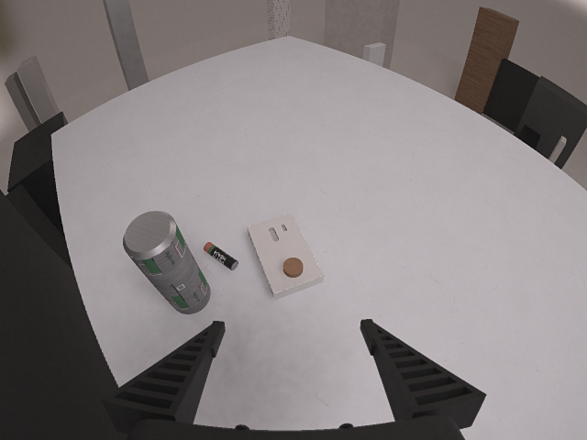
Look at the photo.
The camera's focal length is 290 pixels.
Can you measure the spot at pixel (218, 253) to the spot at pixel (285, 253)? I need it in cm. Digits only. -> 8.5
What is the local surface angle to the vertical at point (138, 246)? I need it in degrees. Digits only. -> 90
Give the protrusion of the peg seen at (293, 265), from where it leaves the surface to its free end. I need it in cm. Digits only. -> 0.8
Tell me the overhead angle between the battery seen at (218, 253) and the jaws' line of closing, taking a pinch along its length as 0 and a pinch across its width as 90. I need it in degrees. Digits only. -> 36
